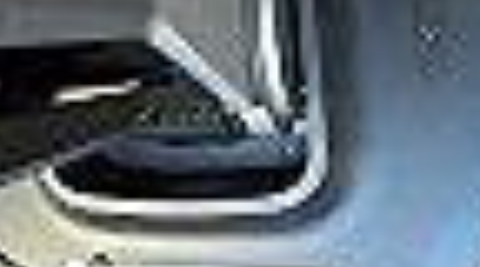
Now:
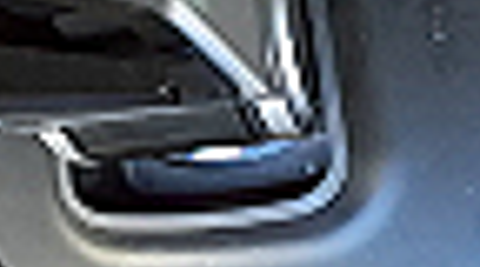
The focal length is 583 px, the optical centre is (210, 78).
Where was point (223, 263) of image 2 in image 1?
[199, 248]
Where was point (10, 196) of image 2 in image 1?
out of view
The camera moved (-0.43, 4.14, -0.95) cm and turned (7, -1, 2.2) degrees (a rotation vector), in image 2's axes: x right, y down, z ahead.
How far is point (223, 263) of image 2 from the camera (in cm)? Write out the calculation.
Match in image 1: (199, 248)
Lens distortion: small
Corrected for the turn = (199, 248) rotated by (-7, 1, -2.2) degrees = (217, 329)
Parallax in y = 329 − 263 = 66 px
Pixels from centre = 329 − 78 = 251 px
Depth = (focal length × move down − pixels from centre × move ahead) ÷ parallax = (583 × 4.14 − 251 × (-0.95)) ÷ 66 = (2413.62 − (-238.45)) ÷ 66 = 2652.07 ÷ 66 = 40.2 cm
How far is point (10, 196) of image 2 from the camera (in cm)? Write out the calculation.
Match in image 1: out of view, so can't triangulate
Depth by eye ≈ 48.5 cm
